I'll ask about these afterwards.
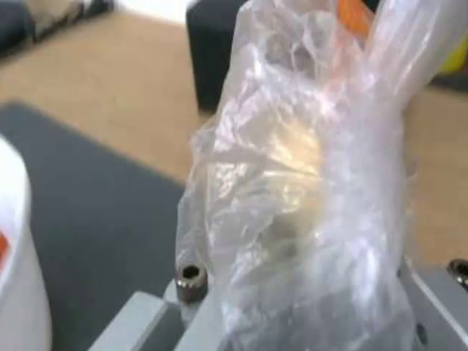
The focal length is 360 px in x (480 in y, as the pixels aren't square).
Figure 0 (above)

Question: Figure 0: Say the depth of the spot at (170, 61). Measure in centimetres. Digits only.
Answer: 52.8

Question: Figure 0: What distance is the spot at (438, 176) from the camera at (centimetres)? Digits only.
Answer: 32.1

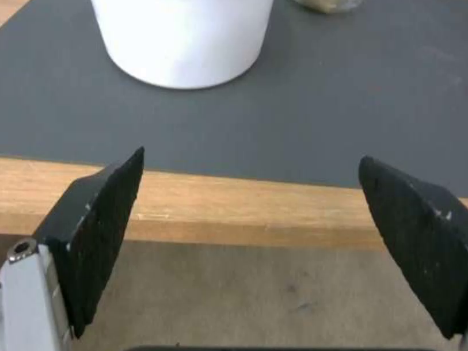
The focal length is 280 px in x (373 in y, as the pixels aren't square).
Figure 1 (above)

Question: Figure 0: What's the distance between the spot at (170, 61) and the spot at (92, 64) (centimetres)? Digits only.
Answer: 11.4

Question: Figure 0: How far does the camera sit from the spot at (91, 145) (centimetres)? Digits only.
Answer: 40.6

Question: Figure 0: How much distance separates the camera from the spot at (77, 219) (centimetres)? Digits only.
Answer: 33.7

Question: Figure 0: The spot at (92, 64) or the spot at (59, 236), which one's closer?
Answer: spot at (59, 236)

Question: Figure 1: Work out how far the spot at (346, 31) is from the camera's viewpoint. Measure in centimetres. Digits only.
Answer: 40.0

